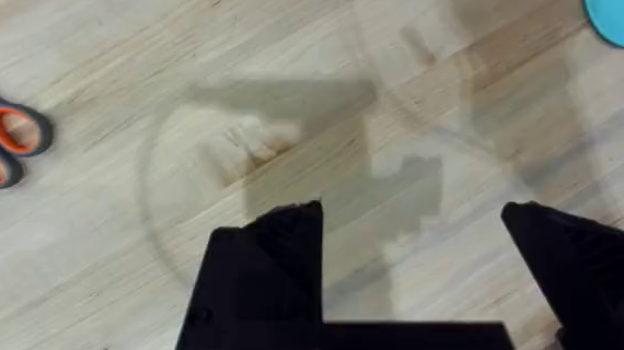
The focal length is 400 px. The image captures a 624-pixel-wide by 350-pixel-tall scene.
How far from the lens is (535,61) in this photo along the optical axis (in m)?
0.40

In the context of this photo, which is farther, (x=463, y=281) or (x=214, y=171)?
(x=463, y=281)

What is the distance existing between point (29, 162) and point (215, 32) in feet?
0.67

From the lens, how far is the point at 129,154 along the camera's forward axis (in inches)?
14.58

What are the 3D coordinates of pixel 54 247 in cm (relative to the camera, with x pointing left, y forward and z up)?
(23.7, 37.2, -6.7)

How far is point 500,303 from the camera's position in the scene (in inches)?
16.41

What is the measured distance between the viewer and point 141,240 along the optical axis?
37.8cm

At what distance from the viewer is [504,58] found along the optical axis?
39.2 cm

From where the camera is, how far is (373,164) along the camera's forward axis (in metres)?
0.39

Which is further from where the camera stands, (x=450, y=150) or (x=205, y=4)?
(x=450, y=150)

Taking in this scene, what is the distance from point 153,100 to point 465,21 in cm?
30.4

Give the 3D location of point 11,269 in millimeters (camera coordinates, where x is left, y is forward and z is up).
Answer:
(274, 370, -87)

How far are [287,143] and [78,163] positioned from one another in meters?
0.19

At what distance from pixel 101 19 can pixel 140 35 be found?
3.5 cm

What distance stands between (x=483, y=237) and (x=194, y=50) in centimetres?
33.8

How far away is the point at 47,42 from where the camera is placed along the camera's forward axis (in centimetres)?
35.6

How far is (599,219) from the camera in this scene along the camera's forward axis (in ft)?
1.37

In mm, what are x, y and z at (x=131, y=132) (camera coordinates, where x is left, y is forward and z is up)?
(164, 369, 38)

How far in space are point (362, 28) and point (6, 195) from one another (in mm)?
358

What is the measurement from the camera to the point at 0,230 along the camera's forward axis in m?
0.37
